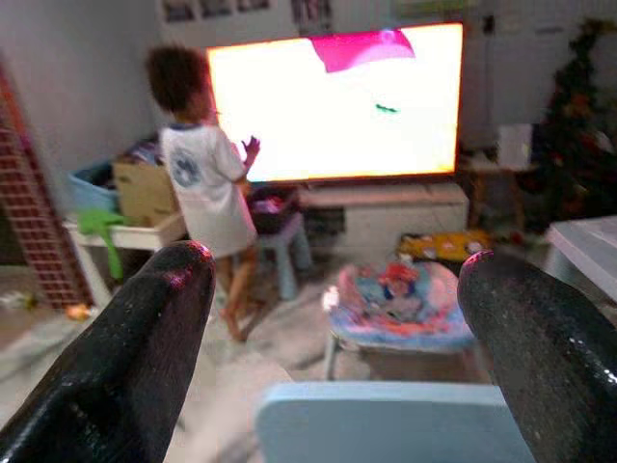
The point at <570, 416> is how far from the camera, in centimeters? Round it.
It's about 6 cm away.
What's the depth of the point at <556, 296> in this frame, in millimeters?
Looks like 70 mm.
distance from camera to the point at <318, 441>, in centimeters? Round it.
The point at <318, 441> sits about 39 cm away.
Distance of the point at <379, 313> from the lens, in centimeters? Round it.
Estimated at 119 cm.
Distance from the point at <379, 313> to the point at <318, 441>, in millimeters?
Roughly 820 mm.
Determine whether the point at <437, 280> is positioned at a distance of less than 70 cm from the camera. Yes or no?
no
